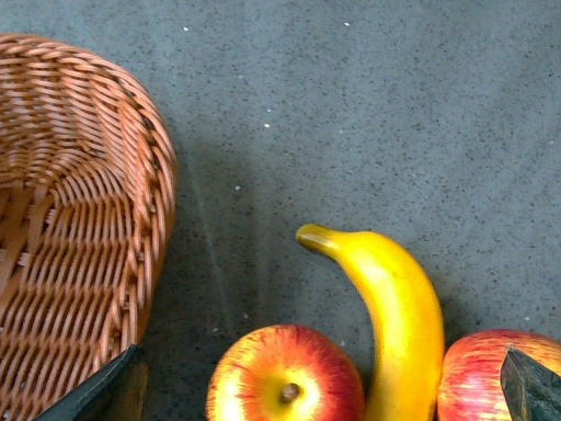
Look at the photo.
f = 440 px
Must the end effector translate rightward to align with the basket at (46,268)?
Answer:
no
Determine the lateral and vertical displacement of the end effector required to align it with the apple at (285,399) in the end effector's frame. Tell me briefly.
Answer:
Correction is 1 cm left and 8 cm down.
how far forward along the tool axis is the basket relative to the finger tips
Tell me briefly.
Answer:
It's 15 cm.
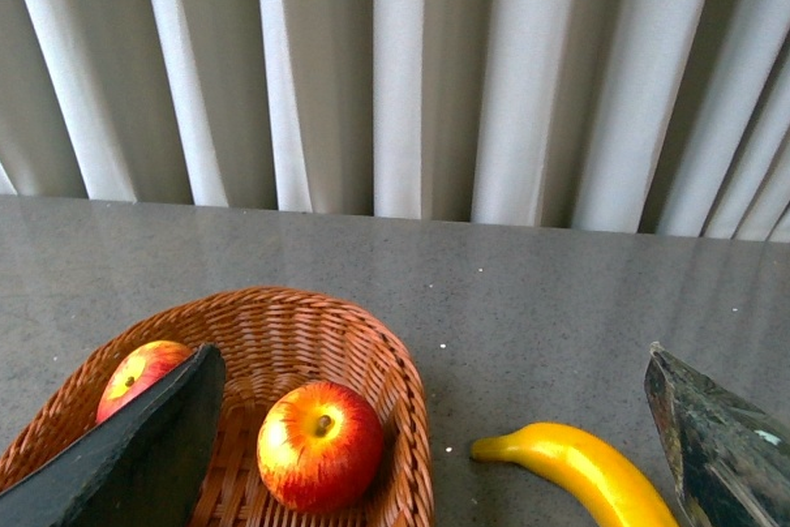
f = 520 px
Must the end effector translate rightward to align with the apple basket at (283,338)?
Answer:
no
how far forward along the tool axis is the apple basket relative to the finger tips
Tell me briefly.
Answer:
It's 25 cm.
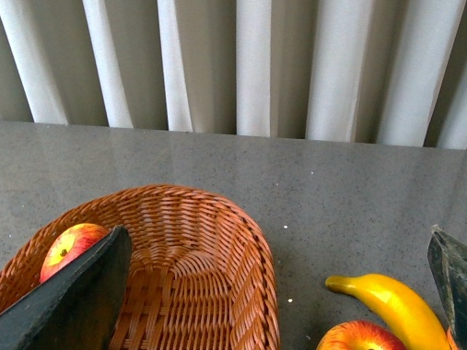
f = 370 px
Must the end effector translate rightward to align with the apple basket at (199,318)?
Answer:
no
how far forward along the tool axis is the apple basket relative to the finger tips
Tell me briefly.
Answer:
It's 14 cm.
